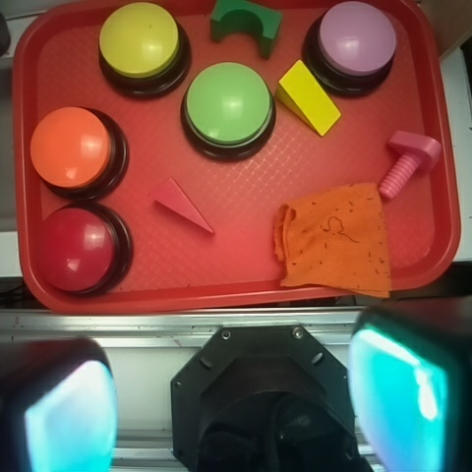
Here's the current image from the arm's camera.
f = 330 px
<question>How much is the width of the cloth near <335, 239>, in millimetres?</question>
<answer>Looks like 102mm.</answer>
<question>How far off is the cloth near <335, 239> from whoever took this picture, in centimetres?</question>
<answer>About 27cm from the camera.</answer>
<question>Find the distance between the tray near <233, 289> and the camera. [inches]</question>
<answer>I'd estimate 11in.</answer>
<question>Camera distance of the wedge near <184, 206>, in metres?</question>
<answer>About 0.28m from the camera.</answer>
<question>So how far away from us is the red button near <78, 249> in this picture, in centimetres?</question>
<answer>The camera is 26cm from the red button near <78, 249>.</answer>
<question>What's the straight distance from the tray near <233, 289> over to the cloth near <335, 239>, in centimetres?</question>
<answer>Best guess: 10cm.</answer>
